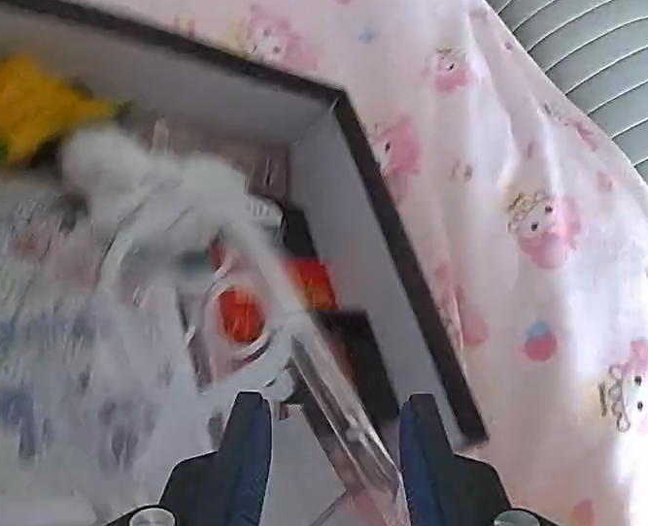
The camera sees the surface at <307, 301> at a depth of 35cm.
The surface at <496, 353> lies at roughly 45cm from the camera.
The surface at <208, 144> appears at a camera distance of 36cm.
